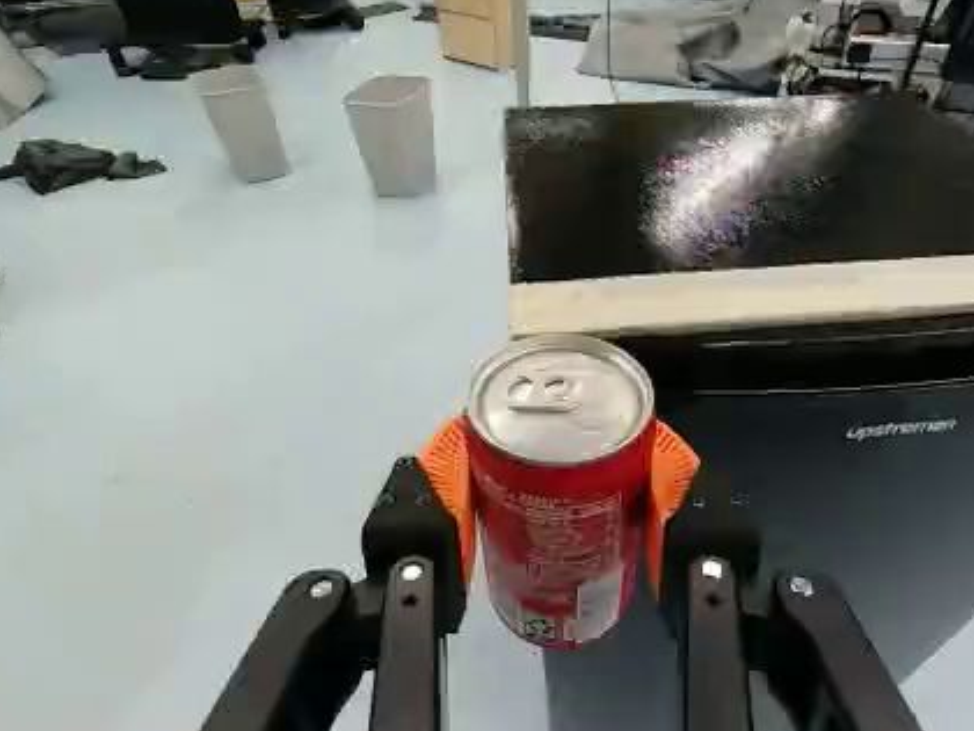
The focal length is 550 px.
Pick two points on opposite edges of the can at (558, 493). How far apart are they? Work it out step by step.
Real span ≈ 11.3 cm
Endpoints: (558, 337), (558, 646)
Apparent span = 646 - 337 = 309 px
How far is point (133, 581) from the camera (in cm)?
103.2
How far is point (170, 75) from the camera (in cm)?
342.0
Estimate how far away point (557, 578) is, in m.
0.181
